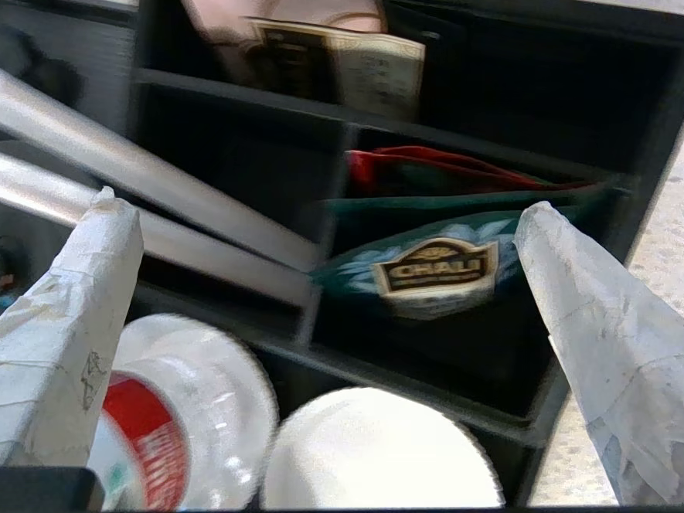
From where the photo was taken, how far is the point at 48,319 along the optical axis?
3.09 inches

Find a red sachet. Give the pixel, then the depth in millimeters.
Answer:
(443,164), 149 millimeters

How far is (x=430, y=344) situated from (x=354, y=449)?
56mm

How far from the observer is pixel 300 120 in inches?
6.95

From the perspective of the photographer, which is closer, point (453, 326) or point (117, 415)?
point (117, 415)

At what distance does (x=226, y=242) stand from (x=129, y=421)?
0.255ft

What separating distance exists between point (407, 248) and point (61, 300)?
98 mm

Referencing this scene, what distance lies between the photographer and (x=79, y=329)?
7.9 centimetres

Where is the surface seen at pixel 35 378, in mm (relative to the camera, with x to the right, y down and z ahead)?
(-45, 18, 68)

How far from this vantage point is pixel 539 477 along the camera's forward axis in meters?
0.211

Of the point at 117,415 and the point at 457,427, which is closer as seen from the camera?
the point at 117,415

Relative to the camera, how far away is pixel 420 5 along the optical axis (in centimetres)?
15.8

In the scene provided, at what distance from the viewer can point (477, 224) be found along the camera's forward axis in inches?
5.70

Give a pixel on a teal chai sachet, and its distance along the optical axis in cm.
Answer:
[434, 272], 16.6 cm

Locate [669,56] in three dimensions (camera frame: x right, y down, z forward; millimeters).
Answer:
(90, -55, 146)

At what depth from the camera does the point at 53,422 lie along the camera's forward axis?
69 millimetres

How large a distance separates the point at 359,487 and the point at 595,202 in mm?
150

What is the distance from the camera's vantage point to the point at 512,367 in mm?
212
